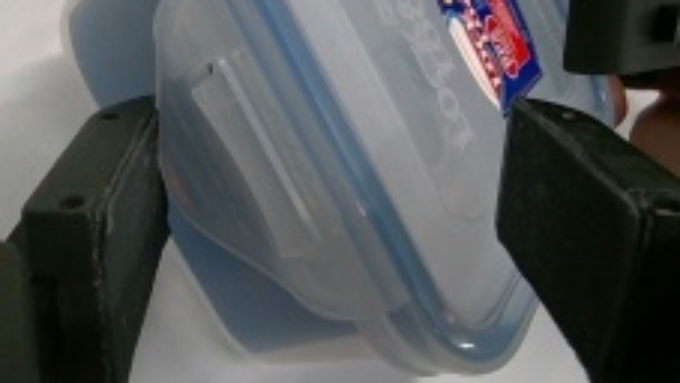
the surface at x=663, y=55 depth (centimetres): 15.7
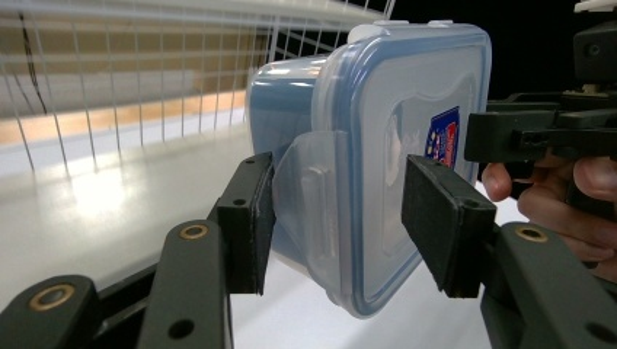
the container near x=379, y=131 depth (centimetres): 10.1
